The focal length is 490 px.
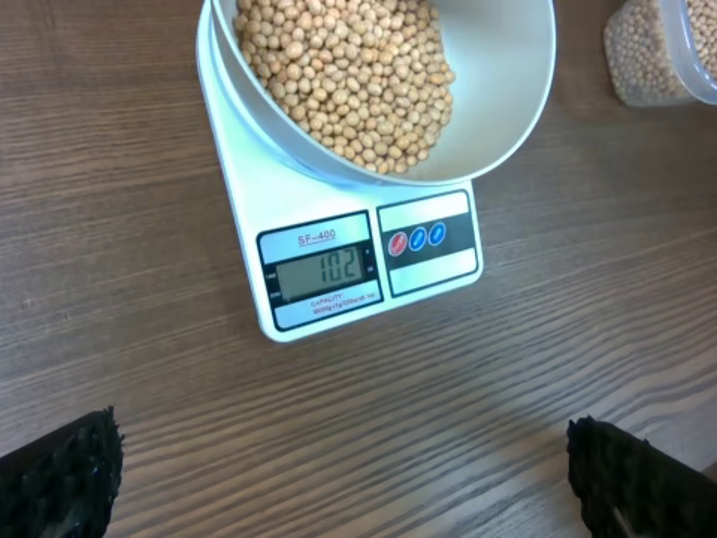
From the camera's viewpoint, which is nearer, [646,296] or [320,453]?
[320,453]

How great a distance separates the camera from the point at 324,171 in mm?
208

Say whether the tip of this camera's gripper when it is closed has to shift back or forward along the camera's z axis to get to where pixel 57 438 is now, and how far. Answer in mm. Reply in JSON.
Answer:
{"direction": "back", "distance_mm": 19}

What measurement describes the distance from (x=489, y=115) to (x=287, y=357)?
0.566ft

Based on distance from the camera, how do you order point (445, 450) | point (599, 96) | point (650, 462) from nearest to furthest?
point (650, 462)
point (445, 450)
point (599, 96)

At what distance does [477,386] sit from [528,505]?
3.79 inches

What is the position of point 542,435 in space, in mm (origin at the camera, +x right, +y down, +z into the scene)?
(133, 120, 347)

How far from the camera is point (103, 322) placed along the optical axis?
9.52 inches

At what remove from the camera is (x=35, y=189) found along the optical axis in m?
0.23

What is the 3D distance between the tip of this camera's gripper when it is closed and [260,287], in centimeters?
17.1

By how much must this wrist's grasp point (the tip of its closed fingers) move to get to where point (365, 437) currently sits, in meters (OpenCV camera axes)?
(0.005, 0.068, 0.198)

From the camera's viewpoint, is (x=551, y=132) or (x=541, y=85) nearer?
(x=541, y=85)

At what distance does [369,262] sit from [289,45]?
0.12 meters

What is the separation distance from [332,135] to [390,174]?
36 mm

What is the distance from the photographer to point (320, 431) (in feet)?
0.93

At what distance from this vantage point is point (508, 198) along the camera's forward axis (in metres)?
0.35

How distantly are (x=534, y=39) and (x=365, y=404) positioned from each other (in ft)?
0.72

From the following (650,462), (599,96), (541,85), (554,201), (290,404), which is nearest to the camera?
(650,462)

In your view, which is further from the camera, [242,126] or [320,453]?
[320,453]

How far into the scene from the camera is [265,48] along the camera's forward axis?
0.23 meters

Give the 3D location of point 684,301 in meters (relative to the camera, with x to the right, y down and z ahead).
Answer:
(0.283, 0.028, 0.417)

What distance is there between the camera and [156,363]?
25.0 centimetres

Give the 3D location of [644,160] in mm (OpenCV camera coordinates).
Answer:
(242, -92, 408)

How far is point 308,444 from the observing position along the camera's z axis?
0.28m

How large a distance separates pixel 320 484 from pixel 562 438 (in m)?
0.19

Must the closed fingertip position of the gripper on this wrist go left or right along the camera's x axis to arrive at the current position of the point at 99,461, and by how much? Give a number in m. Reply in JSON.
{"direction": "left", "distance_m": 0.045}

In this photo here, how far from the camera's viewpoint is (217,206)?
10.51 inches
